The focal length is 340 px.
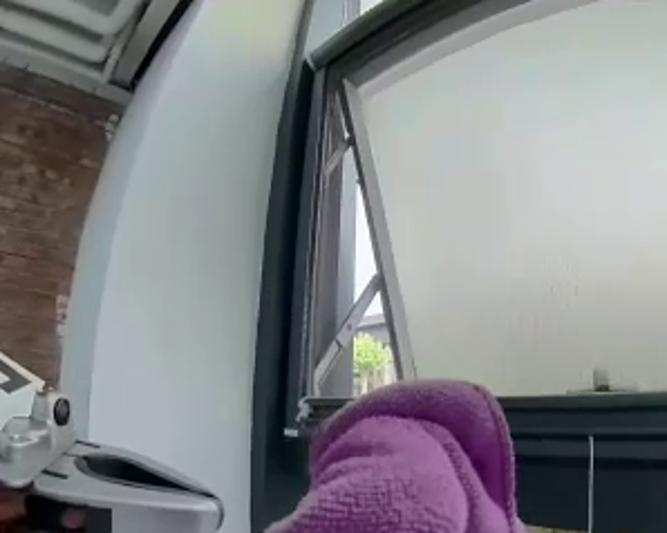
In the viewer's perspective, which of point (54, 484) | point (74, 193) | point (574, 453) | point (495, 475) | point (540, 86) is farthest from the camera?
point (74, 193)

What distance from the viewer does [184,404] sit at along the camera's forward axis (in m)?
0.436

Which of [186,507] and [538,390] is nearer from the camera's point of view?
[186,507]

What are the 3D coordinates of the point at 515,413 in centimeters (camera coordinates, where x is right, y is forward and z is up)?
(17.6, 27.4, -13.4)

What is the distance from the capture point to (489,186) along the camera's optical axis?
0.575 meters

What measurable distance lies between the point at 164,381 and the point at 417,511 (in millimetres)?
455

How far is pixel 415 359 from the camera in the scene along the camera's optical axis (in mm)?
617

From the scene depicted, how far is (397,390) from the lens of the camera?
100mm

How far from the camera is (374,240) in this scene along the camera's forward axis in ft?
2.311

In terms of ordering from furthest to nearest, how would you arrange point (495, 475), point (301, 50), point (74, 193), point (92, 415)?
1. point (74, 193)
2. point (301, 50)
3. point (92, 415)
4. point (495, 475)

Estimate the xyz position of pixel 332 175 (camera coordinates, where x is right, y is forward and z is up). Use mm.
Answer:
(-3, 703, 185)

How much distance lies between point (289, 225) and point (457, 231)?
302 mm

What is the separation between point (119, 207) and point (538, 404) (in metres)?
0.559

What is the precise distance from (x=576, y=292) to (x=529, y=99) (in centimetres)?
34.9

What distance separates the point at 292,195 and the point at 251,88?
0.251 metres

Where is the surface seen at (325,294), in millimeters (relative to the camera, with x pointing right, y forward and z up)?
(-15, 611, -50)

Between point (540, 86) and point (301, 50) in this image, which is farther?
point (301, 50)

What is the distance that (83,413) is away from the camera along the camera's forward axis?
0.348m

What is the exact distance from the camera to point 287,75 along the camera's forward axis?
2.507 feet

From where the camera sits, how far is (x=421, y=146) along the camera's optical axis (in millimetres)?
681

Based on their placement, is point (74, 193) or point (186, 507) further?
point (74, 193)

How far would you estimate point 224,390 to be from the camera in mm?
486

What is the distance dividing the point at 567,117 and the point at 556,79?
0.079 m
